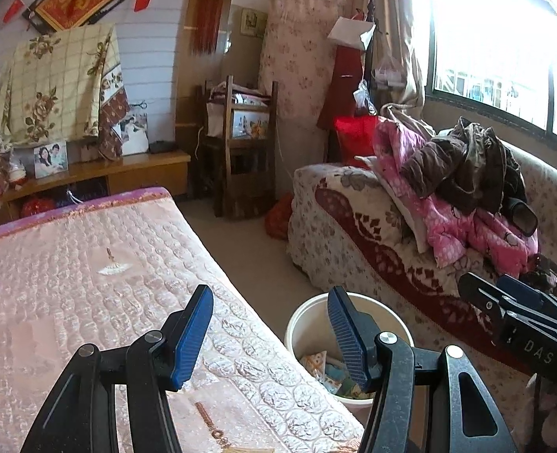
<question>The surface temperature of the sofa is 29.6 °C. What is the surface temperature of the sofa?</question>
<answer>29.6 °C</answer>
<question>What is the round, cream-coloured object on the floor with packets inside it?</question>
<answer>A tub or bin</answer>
<question>Looking at this photo, is pixel column 392, row 205 farther from the camera than the point near column 77, row 291? Answer in JSON.</question>
<answer>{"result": true}</answer>
<question>Next, the distance between pixel column 395, row 127 and the point near column 77, row 291. I need it in centimetres. Answer in JSON.</question>
<answer>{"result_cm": 94.1}</answer>
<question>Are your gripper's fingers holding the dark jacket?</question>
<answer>No, the dark jacket is lying on the sofa, away from the gripper's fingers.</answer>
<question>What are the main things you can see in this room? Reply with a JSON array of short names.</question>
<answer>["quilted cover", "sofa", "pink blanket", "dark jacket", "round tub", "wooden chair", "curtain", "window", "wooden shelf", "framed photo", "red bag"]</answer>
